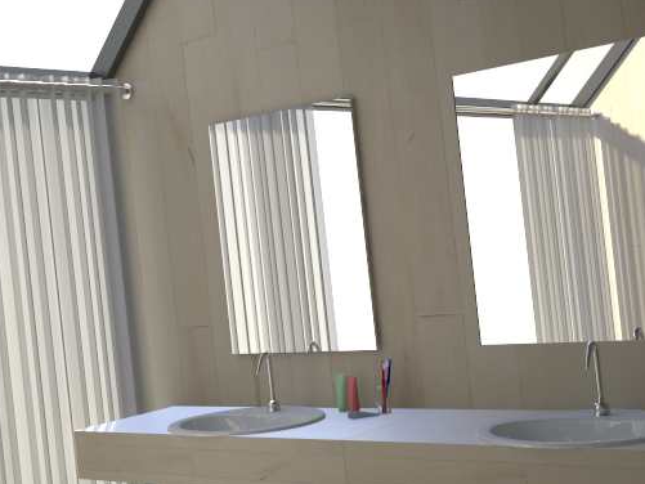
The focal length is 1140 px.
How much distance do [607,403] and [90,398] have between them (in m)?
1.96

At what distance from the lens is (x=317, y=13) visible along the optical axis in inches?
157

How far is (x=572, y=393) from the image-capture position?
3521 millimetres

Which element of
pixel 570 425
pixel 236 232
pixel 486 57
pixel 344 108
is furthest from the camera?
pixel 236 232

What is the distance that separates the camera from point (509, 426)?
132 inches

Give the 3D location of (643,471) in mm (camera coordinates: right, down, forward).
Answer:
(778, 560, 2849)

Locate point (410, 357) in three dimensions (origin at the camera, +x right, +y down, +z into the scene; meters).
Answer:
(0.29, 0.39, 3.85)

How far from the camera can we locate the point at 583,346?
349 centimetres

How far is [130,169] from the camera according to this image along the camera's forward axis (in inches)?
181

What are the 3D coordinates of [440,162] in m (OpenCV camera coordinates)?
(0.38, -0.26, 3.74)

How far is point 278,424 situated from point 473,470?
39.8 inches

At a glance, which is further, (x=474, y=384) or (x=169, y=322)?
(x=169, y=322)

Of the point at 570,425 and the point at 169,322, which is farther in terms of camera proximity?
the point at 169,322

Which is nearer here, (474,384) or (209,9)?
(474,384)

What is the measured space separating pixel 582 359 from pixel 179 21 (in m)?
2.00

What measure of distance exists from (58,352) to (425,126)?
1.59 meters

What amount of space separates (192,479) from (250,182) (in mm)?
1110

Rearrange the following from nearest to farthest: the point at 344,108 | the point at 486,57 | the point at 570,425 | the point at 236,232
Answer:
the point at 570,425 < the point at 486,57 < the point at 344,108 < the point at 236,232

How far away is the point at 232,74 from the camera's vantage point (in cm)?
424

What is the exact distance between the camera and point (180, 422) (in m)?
3.97

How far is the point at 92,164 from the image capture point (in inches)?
173

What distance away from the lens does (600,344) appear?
3.46 meters

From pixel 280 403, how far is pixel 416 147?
43.3 inches
